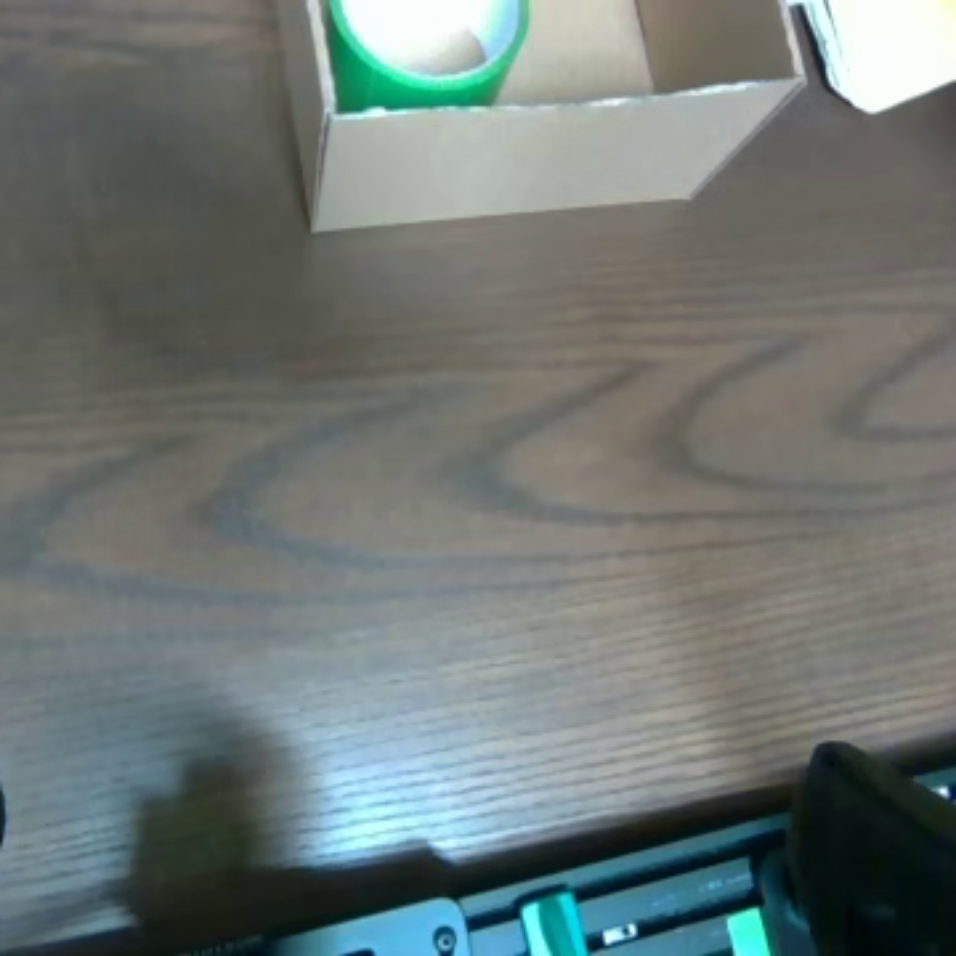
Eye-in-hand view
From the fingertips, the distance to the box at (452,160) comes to 11.8 inches.
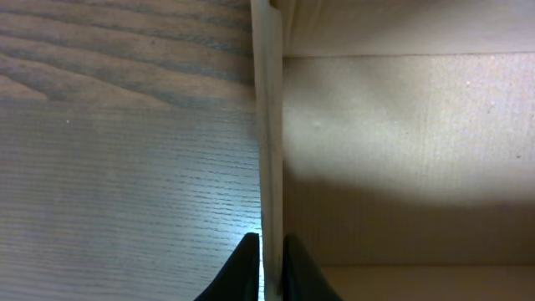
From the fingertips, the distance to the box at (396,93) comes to 4.4 inches.
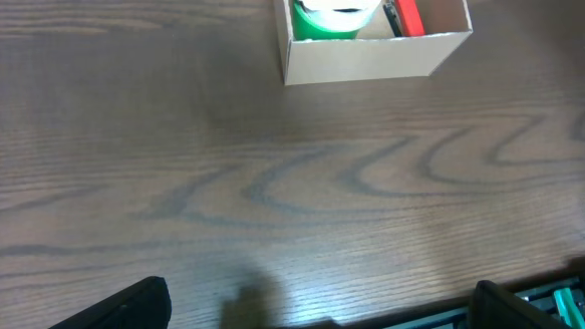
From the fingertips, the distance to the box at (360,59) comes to 12.2 inches.
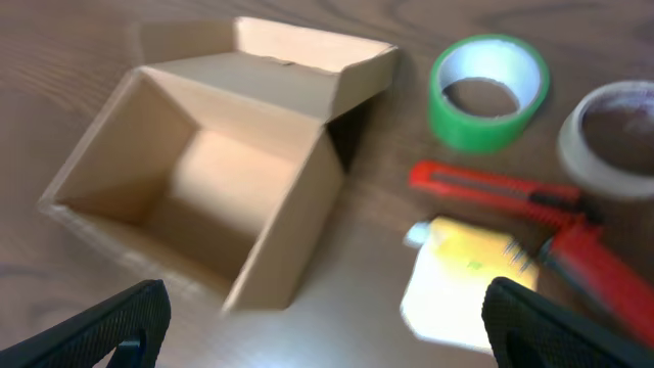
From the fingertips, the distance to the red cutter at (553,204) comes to 9.6 inches.
